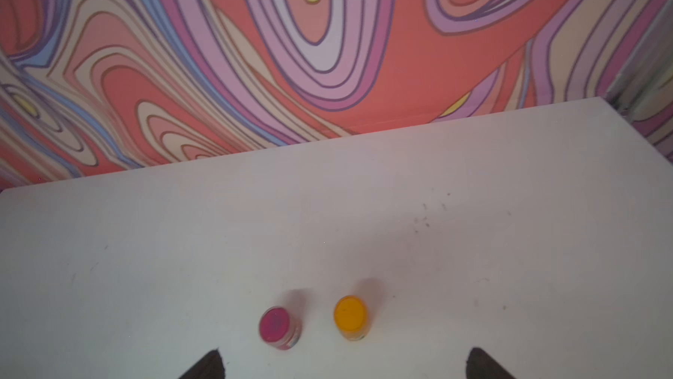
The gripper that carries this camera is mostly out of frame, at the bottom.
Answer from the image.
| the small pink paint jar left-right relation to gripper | left |
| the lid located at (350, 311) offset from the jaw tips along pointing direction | 11.3 cm |
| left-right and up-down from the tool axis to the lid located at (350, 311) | right: 0.1 cm, down: 8.9 cm |
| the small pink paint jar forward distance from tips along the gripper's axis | 10.7 cm |
